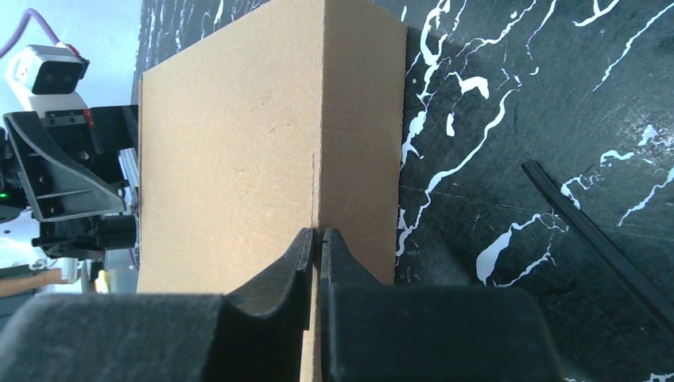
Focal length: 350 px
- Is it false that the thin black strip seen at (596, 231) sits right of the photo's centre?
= no
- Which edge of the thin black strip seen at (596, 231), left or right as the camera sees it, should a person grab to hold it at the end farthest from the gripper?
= right
